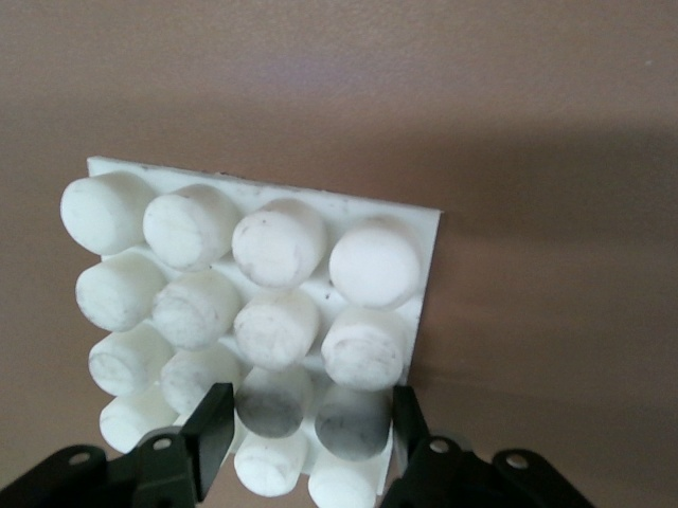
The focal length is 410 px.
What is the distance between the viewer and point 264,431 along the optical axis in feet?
0.487

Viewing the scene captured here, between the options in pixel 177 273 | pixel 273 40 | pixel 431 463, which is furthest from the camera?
pixel 177 273

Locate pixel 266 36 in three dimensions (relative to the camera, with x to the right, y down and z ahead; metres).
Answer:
(-0.023, -0.068, 0.126)

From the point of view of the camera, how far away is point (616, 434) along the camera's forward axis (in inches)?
5.71

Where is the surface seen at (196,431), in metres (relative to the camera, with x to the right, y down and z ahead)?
(-0.044, 0.053, 0.122)

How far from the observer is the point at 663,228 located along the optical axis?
11.8cm

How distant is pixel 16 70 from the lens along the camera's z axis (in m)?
0.147

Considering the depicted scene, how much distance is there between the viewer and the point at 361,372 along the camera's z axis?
134 millimetres

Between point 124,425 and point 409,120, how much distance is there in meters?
0.158

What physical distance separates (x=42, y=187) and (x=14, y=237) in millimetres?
33

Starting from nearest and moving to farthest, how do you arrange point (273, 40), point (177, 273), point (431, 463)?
point (431, 463), point (273, 40), point (177, 273)

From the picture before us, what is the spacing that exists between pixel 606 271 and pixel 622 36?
6.5 cm

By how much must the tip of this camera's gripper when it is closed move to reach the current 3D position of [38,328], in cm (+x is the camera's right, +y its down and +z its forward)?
(-13.6, -2.4, 3.3)

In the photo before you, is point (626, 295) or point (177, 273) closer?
point (626, 295)

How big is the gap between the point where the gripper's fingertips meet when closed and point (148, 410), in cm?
6.7

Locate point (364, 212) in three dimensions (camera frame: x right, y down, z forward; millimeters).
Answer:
(7, -14, 131)

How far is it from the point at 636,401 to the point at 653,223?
0.209 ft

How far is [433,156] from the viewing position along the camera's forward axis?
0.125 metres

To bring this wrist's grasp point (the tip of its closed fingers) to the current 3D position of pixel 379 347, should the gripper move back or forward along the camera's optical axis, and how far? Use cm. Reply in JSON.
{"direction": "back", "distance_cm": 3.3}

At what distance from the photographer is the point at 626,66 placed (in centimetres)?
10.6

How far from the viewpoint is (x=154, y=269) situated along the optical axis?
6.11 inches

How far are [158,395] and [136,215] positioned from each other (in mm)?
77

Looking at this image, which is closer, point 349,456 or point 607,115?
point 607,115

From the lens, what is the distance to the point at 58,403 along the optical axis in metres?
0.214

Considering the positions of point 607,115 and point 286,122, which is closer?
point 607,115

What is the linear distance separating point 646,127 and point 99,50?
0.172 metres

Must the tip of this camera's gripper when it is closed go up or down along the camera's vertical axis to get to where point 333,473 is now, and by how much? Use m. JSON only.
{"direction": "down", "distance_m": 0.022}
